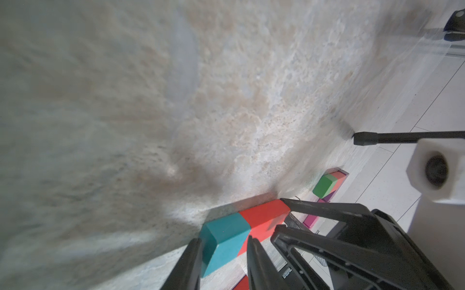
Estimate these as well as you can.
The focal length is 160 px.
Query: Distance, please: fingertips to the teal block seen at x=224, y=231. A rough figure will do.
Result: Close to 7 mm.
